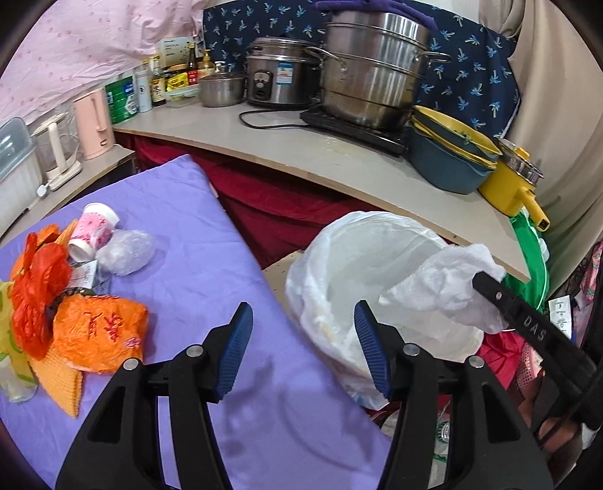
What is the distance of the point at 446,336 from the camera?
280mm

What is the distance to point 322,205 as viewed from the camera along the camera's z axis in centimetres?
49.3

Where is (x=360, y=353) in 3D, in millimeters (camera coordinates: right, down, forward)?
(56, 105, 202)

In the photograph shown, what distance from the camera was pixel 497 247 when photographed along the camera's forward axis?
1.085 feet

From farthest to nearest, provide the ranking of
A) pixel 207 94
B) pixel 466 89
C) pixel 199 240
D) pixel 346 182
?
pixel 207 94
pixel 466 89
pixel 346 182
pixel 199 240

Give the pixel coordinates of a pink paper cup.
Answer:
[92,231]

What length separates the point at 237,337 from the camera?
0.303ft

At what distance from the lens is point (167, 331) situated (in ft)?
0.687

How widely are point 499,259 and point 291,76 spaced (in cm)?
73.4

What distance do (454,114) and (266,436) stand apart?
36.34 inches

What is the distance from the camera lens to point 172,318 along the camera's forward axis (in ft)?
0.726

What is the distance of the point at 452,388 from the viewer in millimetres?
60

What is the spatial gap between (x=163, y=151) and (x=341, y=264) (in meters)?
0.608

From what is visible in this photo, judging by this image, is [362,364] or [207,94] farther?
[207,94]

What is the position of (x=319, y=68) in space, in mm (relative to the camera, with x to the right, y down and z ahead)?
(57, -592, 615)

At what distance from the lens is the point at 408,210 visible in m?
0.353

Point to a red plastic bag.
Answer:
(37, 286)

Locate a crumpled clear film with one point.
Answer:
(126,250)

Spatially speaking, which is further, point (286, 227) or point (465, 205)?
point (286, 227)

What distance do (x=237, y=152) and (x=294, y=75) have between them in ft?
1.286

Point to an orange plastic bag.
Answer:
[94,331]
